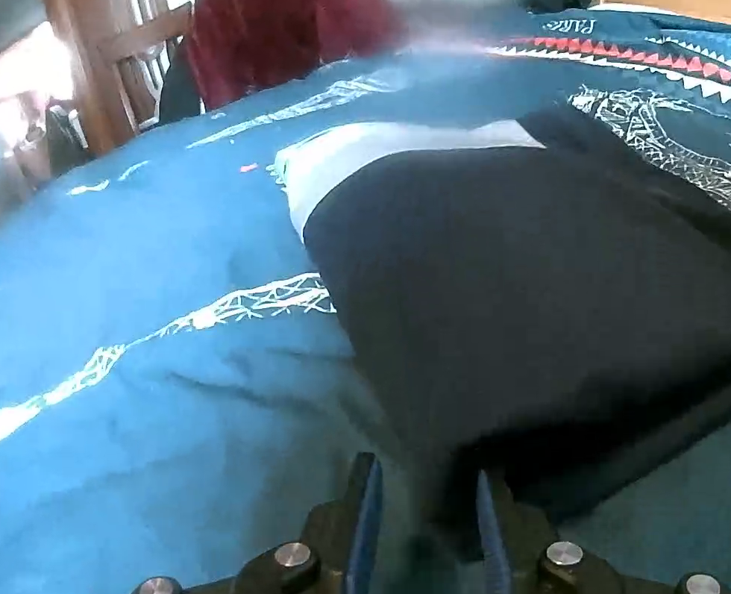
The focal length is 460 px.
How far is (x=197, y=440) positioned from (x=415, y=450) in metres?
0.103

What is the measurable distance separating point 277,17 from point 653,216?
1388mm

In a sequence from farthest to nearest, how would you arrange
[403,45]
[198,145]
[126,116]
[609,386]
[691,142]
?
1. [126,116]
2. [403,45]
3. [198,145]
4. [691,142]
5. [609,386]

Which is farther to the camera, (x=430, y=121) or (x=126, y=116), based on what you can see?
(x=126, y=116)

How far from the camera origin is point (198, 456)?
0.582ft

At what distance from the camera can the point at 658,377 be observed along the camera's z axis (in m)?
0.130

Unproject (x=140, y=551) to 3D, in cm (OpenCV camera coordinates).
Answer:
(-9.0, 9.2, 14.2)

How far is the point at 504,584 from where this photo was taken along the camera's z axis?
0.067m

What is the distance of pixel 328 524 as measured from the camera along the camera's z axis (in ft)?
0.284

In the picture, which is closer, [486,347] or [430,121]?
[486,347]

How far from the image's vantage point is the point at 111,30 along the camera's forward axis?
145.7cm

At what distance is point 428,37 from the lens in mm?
1271

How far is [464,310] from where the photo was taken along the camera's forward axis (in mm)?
171

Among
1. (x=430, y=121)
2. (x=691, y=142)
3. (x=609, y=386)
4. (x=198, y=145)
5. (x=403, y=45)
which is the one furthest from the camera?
(x=403, y=45)

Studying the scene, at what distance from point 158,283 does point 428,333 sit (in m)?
0.234

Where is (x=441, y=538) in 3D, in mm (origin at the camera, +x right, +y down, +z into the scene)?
(22, 76, 129)

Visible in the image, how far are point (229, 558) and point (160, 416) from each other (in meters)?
0.088

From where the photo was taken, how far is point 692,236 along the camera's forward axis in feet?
0.616

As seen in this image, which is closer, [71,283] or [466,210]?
[466,210]

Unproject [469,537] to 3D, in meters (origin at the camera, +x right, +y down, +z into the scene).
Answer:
(0.031, 0.074, 0.126)

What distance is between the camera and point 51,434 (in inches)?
8.20

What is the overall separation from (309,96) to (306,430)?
30.94 inches

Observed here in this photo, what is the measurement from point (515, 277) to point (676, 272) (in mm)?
75
